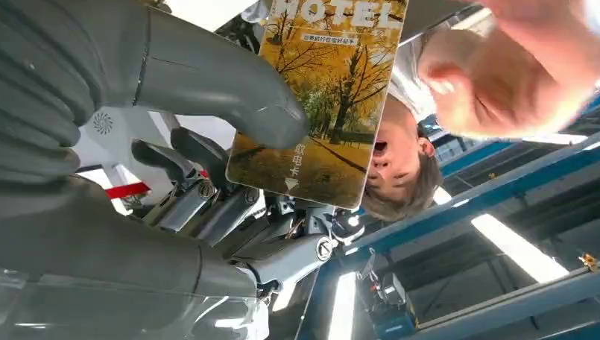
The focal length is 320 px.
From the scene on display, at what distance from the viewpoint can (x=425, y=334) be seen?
2202 millimetres

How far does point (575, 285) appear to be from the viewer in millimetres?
1890

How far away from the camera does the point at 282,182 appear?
0.12 metres

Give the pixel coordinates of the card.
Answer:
(321, 98)

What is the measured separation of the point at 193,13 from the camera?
0.52 m

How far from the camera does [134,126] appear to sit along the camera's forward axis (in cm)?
142.4

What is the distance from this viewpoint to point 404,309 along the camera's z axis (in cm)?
221.9
